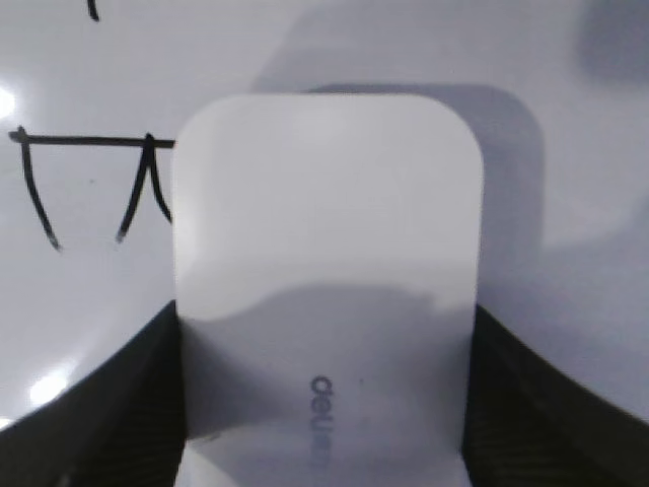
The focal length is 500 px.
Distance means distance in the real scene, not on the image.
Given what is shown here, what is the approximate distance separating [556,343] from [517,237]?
0.031 meters

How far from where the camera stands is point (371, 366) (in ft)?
0.335

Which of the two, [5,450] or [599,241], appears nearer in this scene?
[5,450]

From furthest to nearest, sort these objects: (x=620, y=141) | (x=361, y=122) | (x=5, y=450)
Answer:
(x=620, y=141) → (x=361, y=122) → (x=5, y=450)

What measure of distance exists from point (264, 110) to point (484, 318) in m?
0.062

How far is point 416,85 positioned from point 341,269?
0.050 meters

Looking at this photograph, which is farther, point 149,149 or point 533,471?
point 149,149

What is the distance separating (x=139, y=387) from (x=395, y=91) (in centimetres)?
8.4

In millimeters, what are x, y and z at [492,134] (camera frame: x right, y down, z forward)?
(40, -22, 121)

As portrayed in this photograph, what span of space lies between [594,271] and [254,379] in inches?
3.49

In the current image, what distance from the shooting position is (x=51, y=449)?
0.213ft

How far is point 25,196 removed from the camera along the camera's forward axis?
5.20 inches

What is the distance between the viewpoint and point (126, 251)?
0.440 feet

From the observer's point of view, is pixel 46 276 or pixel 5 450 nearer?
pixel 5 450

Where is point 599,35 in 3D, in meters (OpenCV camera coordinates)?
(0.062, -0.043, 0.114)

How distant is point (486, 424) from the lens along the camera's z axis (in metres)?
0.095

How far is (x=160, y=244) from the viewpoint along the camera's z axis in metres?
0.132

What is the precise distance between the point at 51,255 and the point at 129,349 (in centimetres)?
6.1

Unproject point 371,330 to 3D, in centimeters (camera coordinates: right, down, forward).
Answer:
(0.9, 2.1, 10.1)

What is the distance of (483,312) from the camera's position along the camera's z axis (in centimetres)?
10.6

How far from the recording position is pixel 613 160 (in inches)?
4.74

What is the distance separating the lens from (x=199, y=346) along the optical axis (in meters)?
0.104

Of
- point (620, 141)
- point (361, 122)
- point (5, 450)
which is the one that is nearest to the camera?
point (5, 450)
